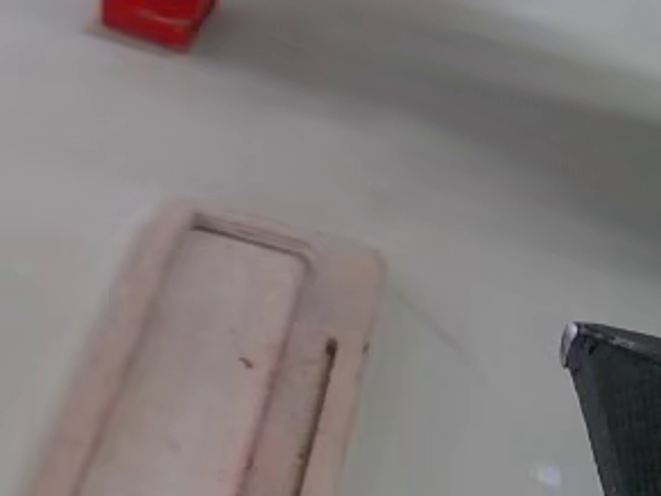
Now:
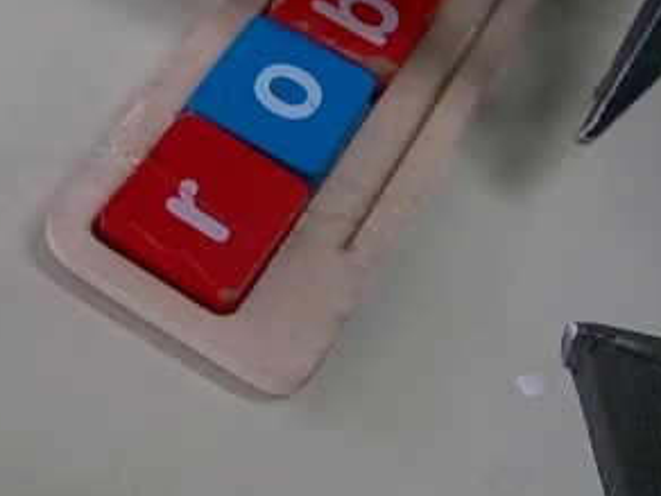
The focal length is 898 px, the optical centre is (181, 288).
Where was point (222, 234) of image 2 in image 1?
out of view
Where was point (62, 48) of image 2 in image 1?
out of view
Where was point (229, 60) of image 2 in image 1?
out of view
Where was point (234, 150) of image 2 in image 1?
out of view
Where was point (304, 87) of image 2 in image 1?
out of view
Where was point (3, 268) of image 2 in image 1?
out of view
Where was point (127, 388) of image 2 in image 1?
out of view
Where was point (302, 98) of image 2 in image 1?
out of view
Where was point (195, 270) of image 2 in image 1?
out of view
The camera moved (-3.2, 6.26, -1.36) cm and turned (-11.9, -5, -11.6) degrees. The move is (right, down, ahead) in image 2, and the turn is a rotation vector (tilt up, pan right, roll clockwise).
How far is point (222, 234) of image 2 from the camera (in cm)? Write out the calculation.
Same point in image 1: out of view, so can't triangulate
Depth by eye ≈ 16.7 cm
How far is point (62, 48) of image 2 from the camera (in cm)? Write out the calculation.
Same point in image 1: out of view, so can't triangulate
Depth by eye ≈ 19.0 cm
